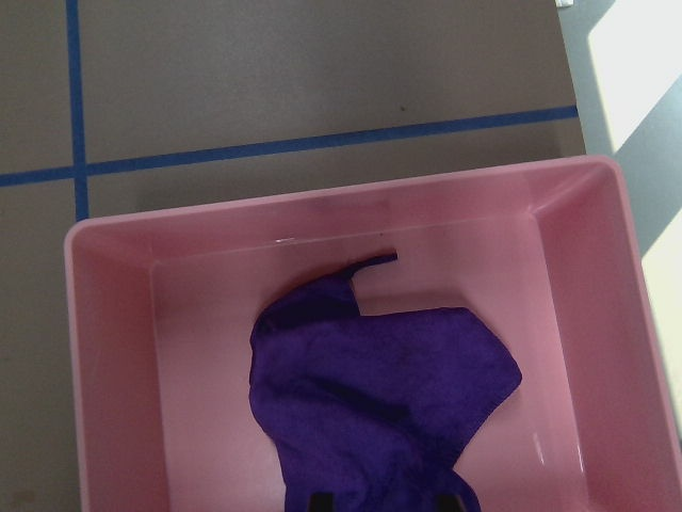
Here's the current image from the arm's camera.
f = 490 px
Where along the depth axis is the purple cloth at column 384, row 395, counting from the camera? Answer in metres.
Approximately 0.346 metres.

What's the depth of pixel column 340, row 156 in this frame? Answer in metres.
Approximately 0.392 metres.

Depth estimate for pixel column 454, row 465, please. Answer in metres.
Approximately 0.357 metres.

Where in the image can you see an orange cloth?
This image doesn't seem to have an orange cloth in it.

Tell me the distance between pixel column 449, row 301 and the pink bin at column 107, row 353. Answer in metres.
Approximately 0.238 metres.

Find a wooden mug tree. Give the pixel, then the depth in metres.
There isn't a wooden mug tree in this view.

